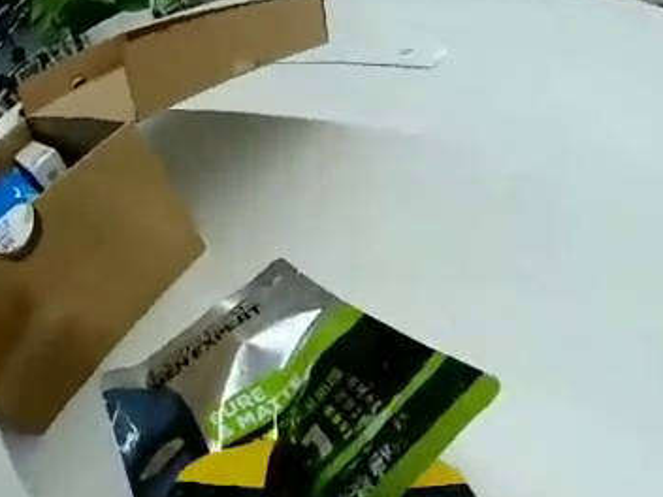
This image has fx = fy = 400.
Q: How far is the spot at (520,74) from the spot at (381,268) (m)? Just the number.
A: 0.304
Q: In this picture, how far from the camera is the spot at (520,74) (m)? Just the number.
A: 0.367
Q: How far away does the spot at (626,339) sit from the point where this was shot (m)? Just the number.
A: 0.160
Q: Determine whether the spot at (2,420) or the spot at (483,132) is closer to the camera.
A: spot at (2,420)
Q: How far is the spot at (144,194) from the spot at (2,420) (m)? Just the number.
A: 0.209
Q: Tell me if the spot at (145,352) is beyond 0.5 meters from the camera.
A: no
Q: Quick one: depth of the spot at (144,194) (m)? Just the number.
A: 0.218
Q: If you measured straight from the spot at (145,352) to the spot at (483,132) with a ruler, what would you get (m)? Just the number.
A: 0.300
